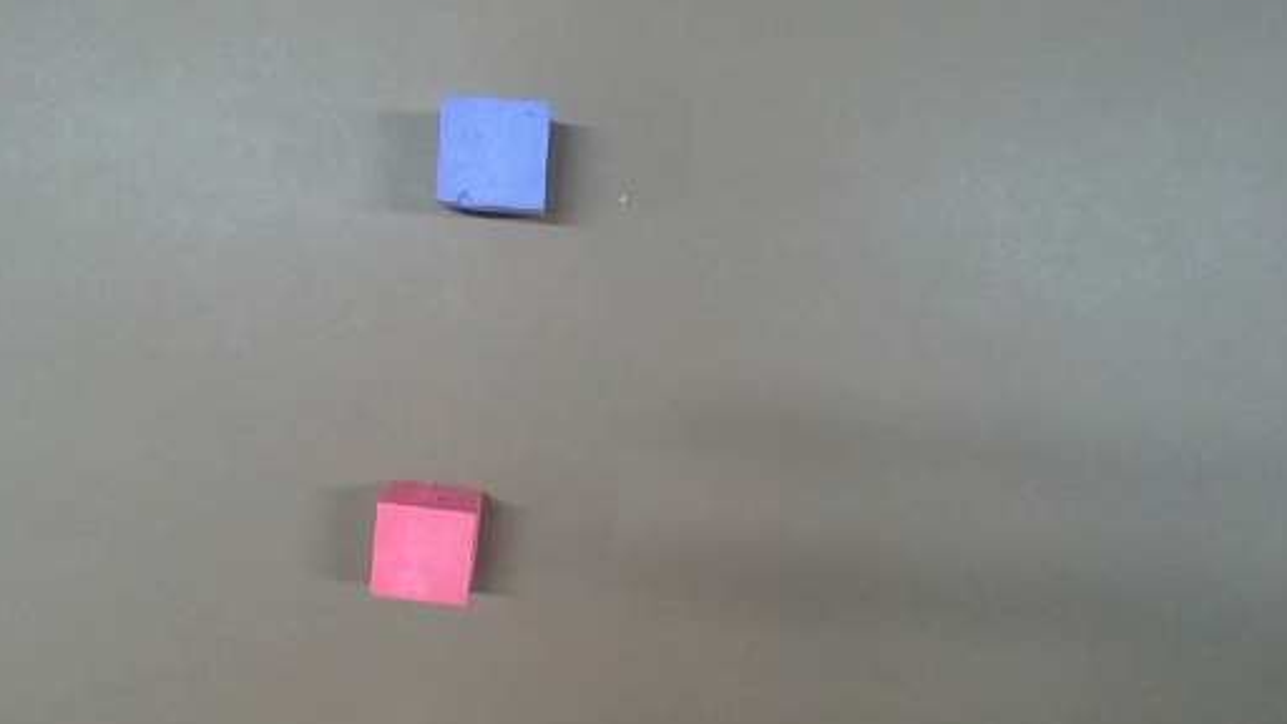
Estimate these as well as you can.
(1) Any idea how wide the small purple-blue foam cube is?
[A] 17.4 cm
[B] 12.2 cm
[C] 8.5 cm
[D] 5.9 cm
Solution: D
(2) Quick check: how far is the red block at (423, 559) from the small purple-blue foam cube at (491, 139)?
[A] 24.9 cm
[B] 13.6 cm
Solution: A
